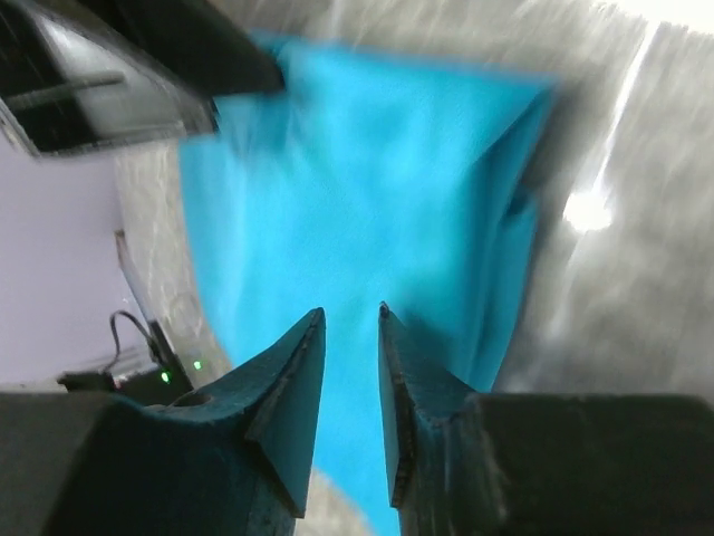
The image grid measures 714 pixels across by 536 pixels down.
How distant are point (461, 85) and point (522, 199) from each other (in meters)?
0.04

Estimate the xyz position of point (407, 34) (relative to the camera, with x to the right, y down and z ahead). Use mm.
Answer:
(14, -75, 141)

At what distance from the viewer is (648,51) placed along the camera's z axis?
91mm

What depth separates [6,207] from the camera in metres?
0.60

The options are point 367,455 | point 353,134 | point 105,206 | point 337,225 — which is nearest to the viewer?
point 353,134

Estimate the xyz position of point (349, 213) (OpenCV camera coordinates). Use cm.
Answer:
(-0.6, -1.9, 16.3)

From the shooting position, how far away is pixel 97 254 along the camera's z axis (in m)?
0.72

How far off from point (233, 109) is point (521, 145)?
14.8 cm

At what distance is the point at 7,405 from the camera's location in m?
0.03

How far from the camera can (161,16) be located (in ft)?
0.58

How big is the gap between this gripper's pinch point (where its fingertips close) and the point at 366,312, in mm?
20

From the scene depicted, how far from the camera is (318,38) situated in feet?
0.59

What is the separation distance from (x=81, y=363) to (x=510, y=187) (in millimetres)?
958

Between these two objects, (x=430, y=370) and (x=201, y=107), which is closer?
(x=430, y=370)

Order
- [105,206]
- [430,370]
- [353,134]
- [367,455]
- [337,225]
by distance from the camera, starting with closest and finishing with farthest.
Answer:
[430,370], [353,134], [337,225], [367,455], [105,206]

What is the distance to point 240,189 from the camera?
0.720 ft

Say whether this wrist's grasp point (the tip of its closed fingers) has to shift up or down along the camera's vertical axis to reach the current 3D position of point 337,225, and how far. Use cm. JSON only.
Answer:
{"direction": "up", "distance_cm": 3.4}

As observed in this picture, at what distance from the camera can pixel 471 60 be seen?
125mm

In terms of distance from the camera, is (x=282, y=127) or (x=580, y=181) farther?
(x=282, y=127)

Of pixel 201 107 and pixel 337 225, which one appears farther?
pixel 337 225

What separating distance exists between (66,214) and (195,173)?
525mm

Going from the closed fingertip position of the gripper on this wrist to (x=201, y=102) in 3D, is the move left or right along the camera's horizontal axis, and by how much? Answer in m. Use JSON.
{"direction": "left", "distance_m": 0.051}

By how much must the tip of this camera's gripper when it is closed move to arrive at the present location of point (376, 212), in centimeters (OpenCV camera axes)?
(0.9, -3.7, 0.2)

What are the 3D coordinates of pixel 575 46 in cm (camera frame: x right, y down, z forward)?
(4.9, -5.2, 10.2)

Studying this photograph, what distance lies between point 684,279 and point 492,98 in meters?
0.06

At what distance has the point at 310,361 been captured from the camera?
121mm

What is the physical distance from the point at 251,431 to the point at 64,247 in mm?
772
